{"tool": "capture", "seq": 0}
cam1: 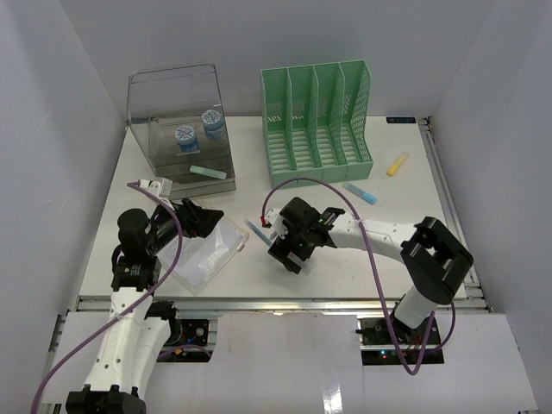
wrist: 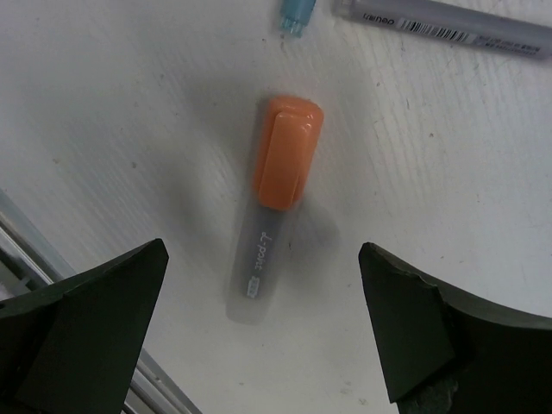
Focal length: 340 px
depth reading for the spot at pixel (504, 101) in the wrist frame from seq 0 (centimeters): 14
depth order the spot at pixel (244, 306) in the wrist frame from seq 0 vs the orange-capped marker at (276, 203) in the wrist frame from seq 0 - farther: spot at pixel (244, 306) in the wrist frame from seq 0
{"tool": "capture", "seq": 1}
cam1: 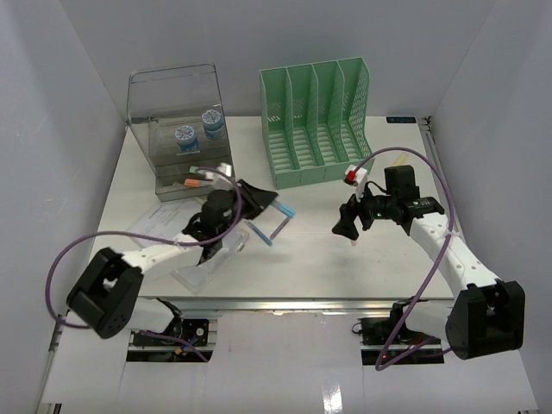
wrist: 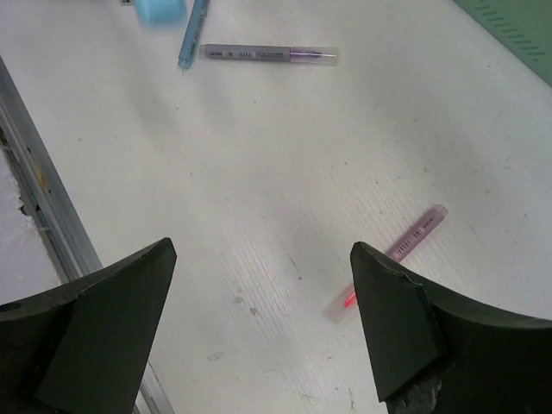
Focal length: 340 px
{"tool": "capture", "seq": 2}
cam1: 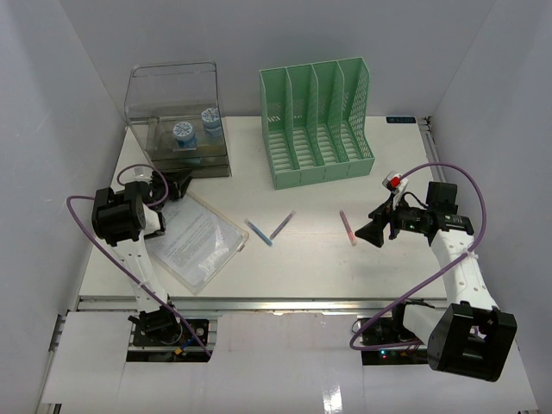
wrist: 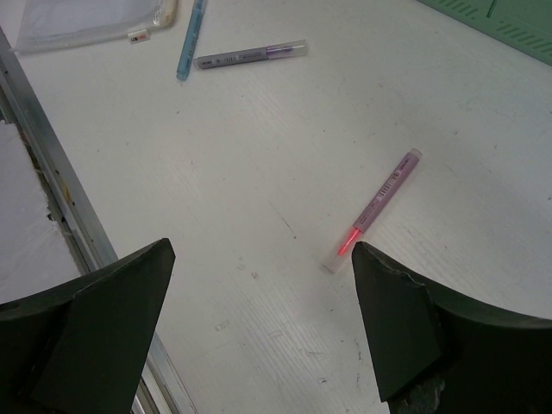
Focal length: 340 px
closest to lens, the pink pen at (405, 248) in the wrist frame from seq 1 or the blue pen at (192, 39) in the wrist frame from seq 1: pink pen
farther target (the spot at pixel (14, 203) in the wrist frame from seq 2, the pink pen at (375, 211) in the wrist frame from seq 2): spot at pixel (14, 203) in the wrist frame from seq 2
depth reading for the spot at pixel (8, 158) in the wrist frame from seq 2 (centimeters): 41
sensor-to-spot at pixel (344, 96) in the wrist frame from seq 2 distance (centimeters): 31
